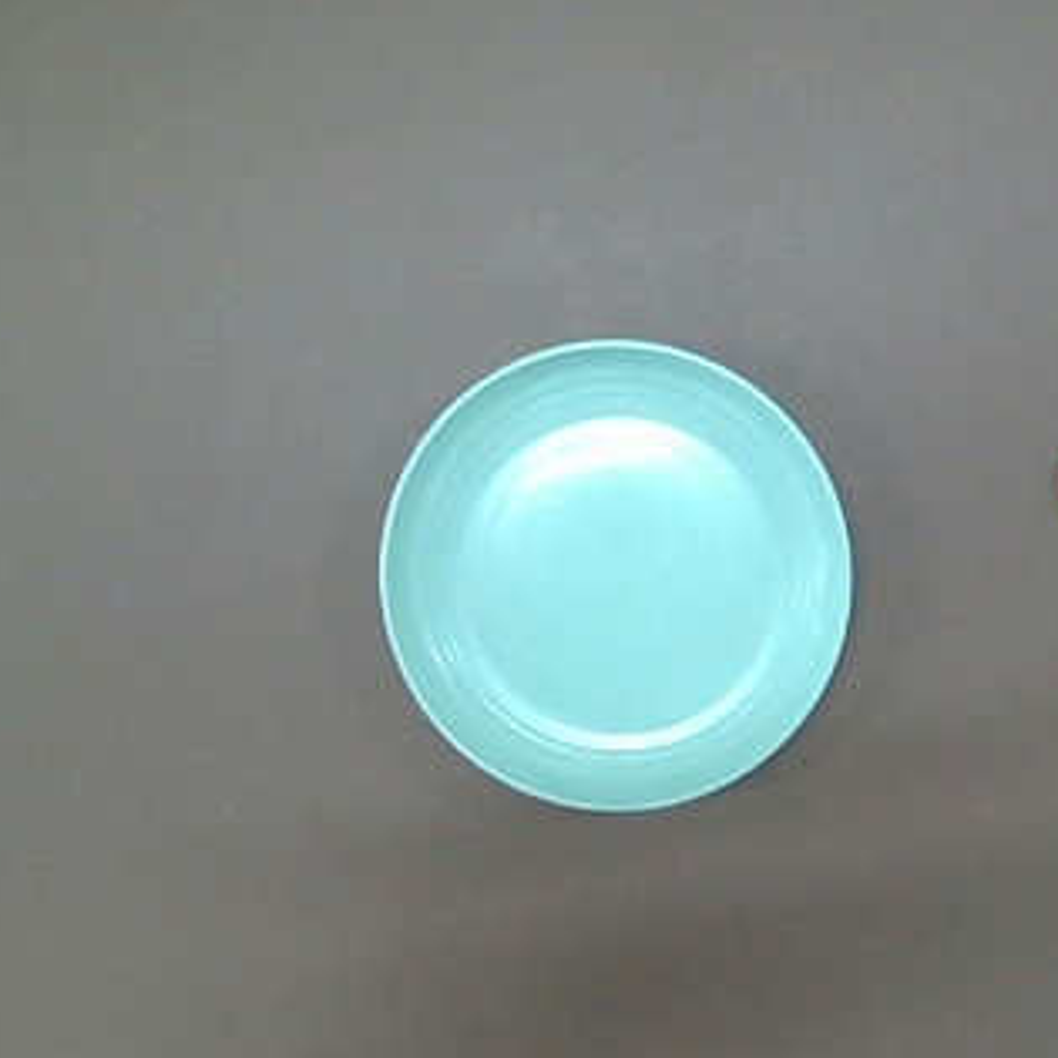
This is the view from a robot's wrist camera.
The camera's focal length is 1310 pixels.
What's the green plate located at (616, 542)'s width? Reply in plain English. About 7.8 inches.
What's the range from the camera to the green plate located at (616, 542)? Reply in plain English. Looks like 22.1 inches.
